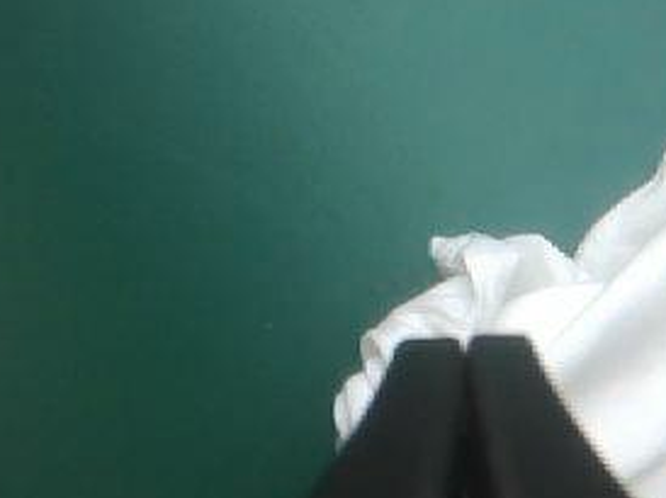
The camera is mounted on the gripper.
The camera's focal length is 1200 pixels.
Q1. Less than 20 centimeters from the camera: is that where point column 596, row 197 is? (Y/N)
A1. N.

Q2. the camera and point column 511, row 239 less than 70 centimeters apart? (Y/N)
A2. Y.

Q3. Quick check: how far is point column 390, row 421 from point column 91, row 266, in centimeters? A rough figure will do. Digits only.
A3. 35

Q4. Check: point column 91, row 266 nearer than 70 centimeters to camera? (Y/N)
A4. Y.

